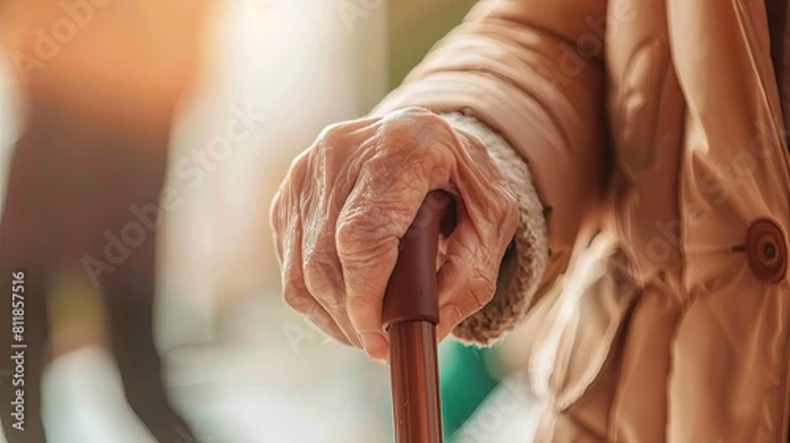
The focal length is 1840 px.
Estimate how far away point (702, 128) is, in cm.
83.5
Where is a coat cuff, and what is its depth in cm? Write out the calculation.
Position in the image: (519, 250)
Opposite edges: (501, 136), (506, 334)
Size in the image = √((506 − 501)² + (334 − 136)²) = 198 px
Actual size ≈ 9.0 cm
Depth = focal length × actual size ÷ size in the image = 1840 × 9.0 ÷ 198 = 83.6 cm
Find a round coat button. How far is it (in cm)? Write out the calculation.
Position in the image: (767, 250)
Opposite edges: (760, 220), (773, 282)
Size in the image = √((773 − 760)² + (282 − 220)²) = 63 px
Actual size ≈ 2.8 cm
Depth = focal length × actual size ÷ size in the image = 1840 × 2.8 ÷ 63 = 81.8 cm
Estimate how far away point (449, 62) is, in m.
0.928
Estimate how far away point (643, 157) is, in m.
0.879
